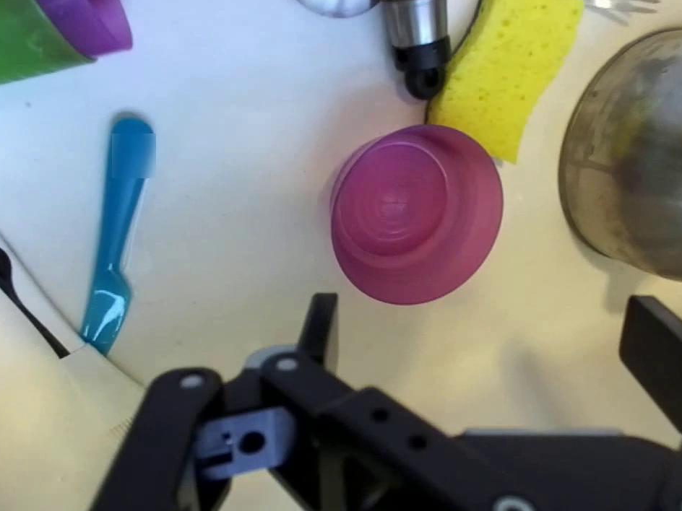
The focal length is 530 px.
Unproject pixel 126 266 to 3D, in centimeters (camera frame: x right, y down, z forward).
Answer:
(-12.9, 0.7, 33.2)

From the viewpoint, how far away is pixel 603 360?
0.481 m

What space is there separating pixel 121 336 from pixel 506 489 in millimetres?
320

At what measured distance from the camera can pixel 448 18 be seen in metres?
0.327

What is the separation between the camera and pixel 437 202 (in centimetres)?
37.4

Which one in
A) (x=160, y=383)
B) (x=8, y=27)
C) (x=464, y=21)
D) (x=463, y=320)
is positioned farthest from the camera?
(x=463, y=320)

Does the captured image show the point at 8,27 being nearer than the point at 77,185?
Yes

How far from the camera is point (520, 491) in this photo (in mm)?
70

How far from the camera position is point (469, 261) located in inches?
14.11

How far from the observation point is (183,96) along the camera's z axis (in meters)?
0.306

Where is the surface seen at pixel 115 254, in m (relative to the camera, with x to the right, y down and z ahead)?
(-0.133, -0.001, 0.325)

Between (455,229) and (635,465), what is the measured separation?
0.973 feet

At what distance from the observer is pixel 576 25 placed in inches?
13.36

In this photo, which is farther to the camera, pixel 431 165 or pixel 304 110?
pixel 431 165

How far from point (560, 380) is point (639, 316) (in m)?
0.363

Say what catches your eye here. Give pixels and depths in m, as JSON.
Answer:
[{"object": "bowl", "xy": [389, 206], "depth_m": 0.364}, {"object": "blue knife", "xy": [118, 221], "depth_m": 0.319}]

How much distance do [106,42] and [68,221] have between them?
0.383 ft

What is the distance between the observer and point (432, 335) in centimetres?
41.8
